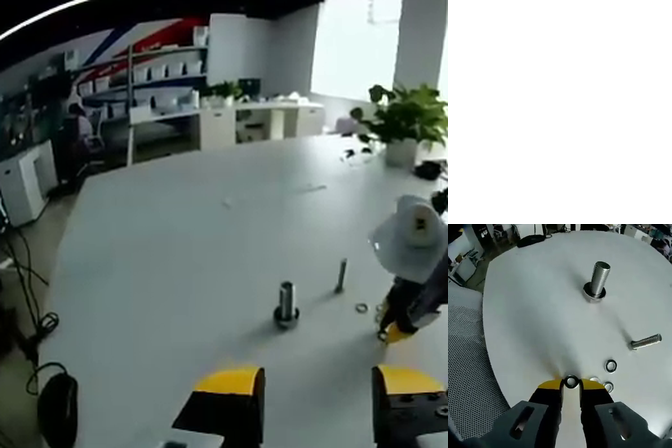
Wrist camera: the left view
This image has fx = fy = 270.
farther one between the point at (153, 97) and the potted plant at pixel (406, 120): the point at (153, 97)
the point at (291, 115) depth (from camera): 334 centimetres
camera range to the point at (227, 136): 308 centimetres
the potted plant at pixel (406, 120) / the point at (298, 18) distance: 463 centimetres
the point at (213, 391) depth (from camera): 9 centimetres
distance the point at (291, 115) to the point at (153, 97): 293 centimetres
line length the point at (227, 136) to the point at (213, 391): 318 centimetres
